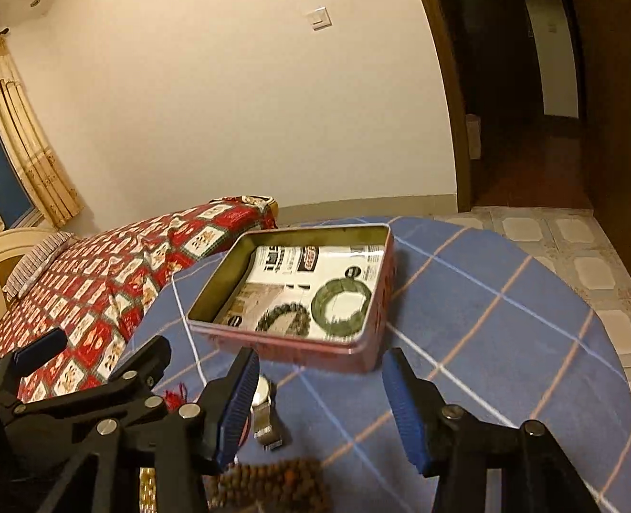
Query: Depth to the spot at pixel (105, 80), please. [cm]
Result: 133.6 cm.
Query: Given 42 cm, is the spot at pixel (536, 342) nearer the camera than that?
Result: Yes.
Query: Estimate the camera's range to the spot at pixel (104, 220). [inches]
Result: 75.9 in.
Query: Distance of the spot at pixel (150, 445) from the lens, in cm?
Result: 6.1 cm.
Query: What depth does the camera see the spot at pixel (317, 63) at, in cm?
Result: 109.4 cm.
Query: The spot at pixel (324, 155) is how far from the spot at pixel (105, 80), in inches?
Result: 64.1 in.
